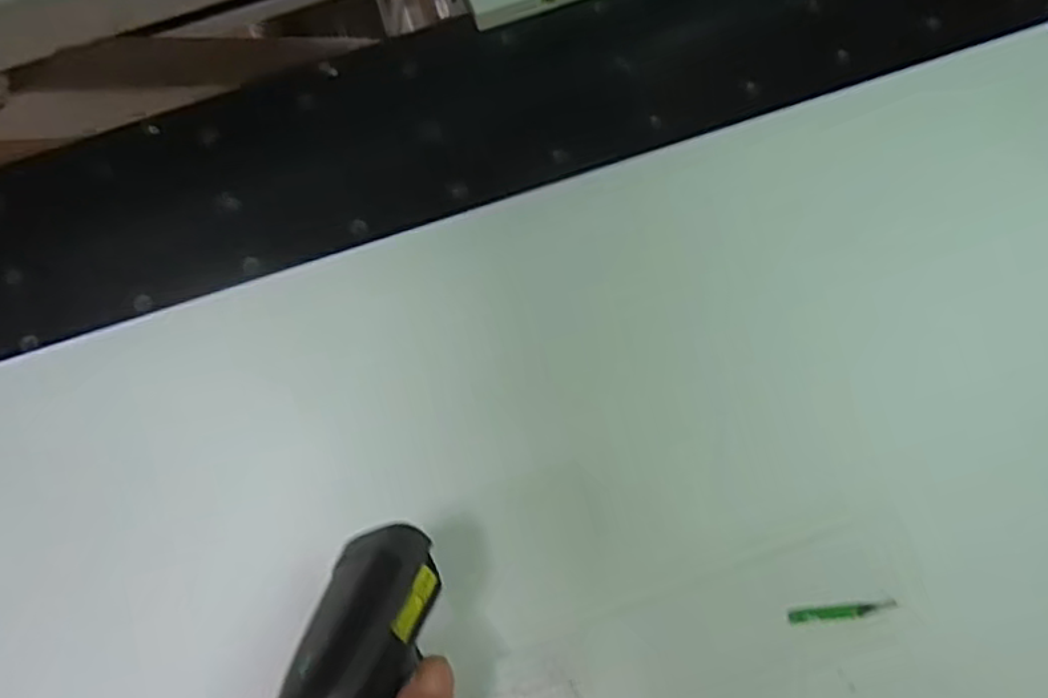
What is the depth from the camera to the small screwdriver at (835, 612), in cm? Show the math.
Edge pixels: (786, 616), (895, 607)
True span across the line of sight ≈ 5.8 cm
Span in the image = √((895 − 786)² + (616 − 607)²) = 109 px
Focal length ≈ 770 px
Distance from the camera = focal length × true span / span in the image = 770 × 5.8 / 109 = 41.0 cm
